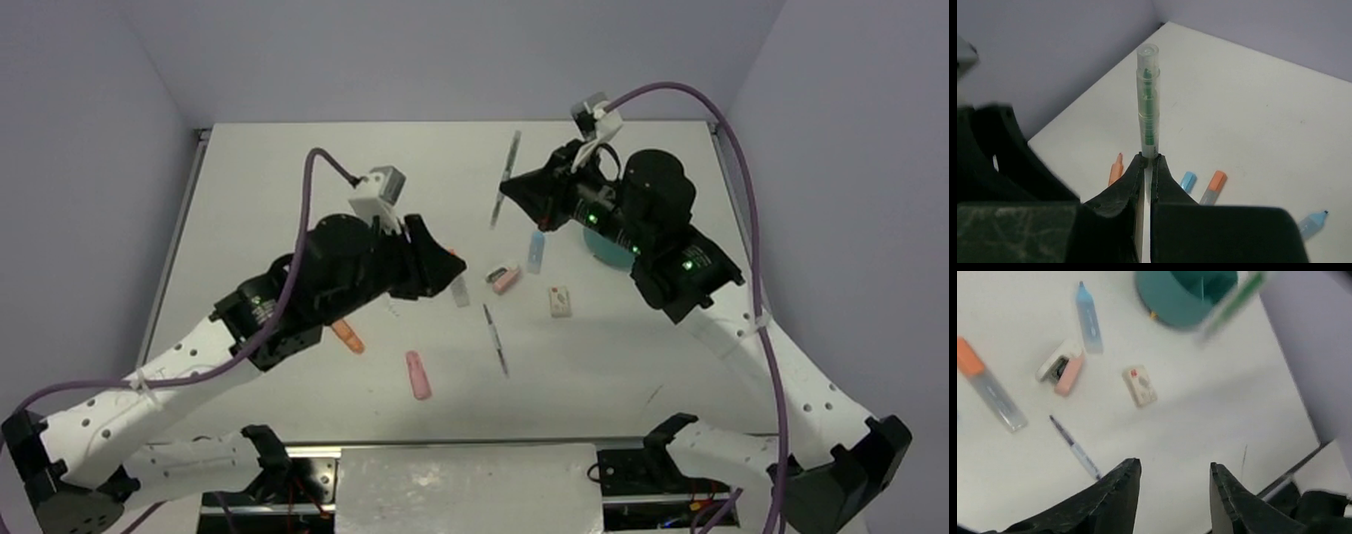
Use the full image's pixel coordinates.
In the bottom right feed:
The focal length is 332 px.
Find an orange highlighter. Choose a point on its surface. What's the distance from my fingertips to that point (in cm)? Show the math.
Where the fingertips would meet: at (1172, 468), depth ≈ 14.9 cm
Orange highlighter: at (984, 382), depth ≈ 36.3 cm
Ahead = object depth - fingertip depth = 36.3 - 14.9 = 21.4 cm
Right of the fingertips ≈ -21.7 cm
Down from the fingertips ≈ -7.1 cm
Distance = sqrt(ahead^2 + right^2 + down^2) = sqrt(21.4^2 + (-21.7)^2 + (-7.1)^2) = 31.3 cm
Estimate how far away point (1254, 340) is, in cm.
66.8
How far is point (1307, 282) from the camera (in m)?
0.67
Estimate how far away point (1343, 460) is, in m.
0.75
